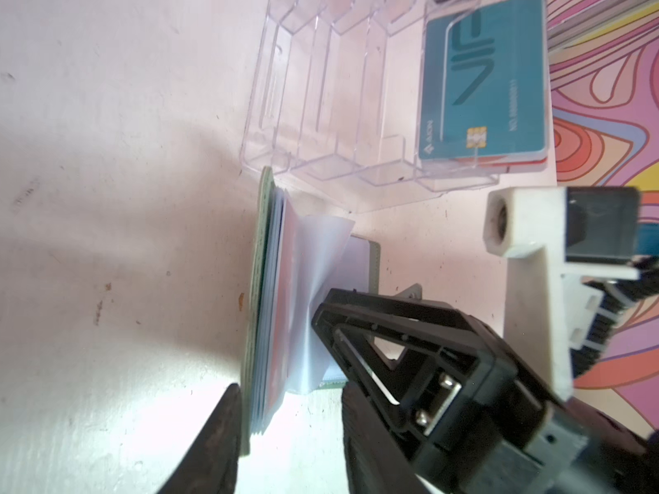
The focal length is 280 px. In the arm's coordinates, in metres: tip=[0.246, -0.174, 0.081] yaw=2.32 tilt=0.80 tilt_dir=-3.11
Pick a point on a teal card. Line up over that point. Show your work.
Teal card: at (485, 85)
Spot straight below the gripper: (260, 383)
Offset right in the picture: about 0.106 m
Offset up in the picture: about 0.133 m
Picture right, in the arm's axes = (cos(yaw), sin(yaw)) = (cos(2.32), sin(2.32)) = (-0.681, 0.732)
Picture up, in the arm's axes = (-sin(yaw), cos(yaw)) = (-0.732, -0.681)
Move = offset right * picture right + offset up * picture up = 0.106 * (-0.681, 0.732) + 0.133 * (-0.732, -0.681) = (-0.170, -0.013) m
New position = tip + move = (0.246, -0.174) + (-0.170, -0.013) = (0.076, -0.187) m
Distance to move = sqrt((-0.170)^2 + (-0.013)^2) = 0.170 m
Lined up before moving (within 0.02 m)? 0.170 >= 0.02, so no
